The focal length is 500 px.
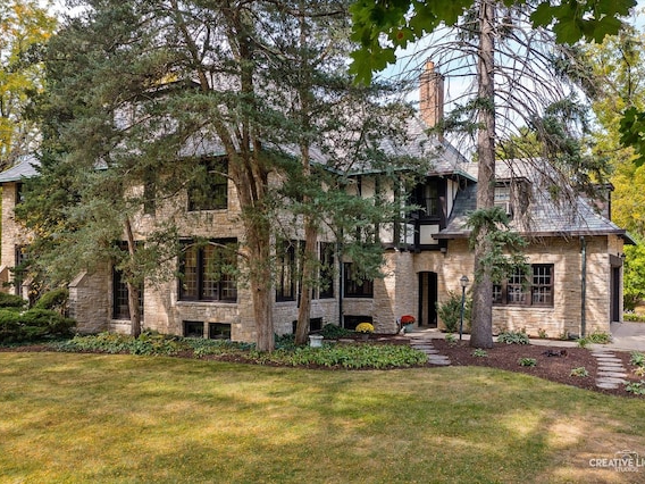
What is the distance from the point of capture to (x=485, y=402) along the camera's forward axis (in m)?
8.02

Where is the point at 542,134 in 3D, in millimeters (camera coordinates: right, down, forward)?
(4983, -2435, 11457)

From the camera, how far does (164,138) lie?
1025cm

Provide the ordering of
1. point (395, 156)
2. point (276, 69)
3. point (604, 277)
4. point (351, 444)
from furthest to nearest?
point (604, 277) → point (395, 156) → point (276, 69) → point (351, 444)

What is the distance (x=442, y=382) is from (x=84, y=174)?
8523 millimetres

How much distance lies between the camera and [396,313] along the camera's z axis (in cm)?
1679

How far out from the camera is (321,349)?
12.1 meters

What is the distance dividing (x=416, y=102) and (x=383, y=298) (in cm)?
737

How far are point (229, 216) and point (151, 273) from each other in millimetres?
3908

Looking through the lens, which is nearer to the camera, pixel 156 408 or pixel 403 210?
pixel 156 408

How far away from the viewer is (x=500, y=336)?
48.1 feet

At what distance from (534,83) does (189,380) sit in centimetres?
999

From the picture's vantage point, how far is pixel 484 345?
12885 mm

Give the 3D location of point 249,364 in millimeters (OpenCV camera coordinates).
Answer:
(-1648, 2745, 11218)

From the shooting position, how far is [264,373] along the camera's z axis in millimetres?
10243

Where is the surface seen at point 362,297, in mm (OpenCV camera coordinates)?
(1387, 1899, 17282)

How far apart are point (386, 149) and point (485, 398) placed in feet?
33.8

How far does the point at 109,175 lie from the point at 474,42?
31.7 feet

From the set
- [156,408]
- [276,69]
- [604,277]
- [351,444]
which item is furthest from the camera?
[604,277]

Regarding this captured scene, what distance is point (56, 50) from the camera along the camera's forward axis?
10287 millimetres

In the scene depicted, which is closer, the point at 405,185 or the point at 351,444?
the point at 351,444

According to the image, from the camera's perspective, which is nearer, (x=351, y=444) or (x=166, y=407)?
(x=351, y=444)

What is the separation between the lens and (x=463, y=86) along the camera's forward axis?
1263 cm
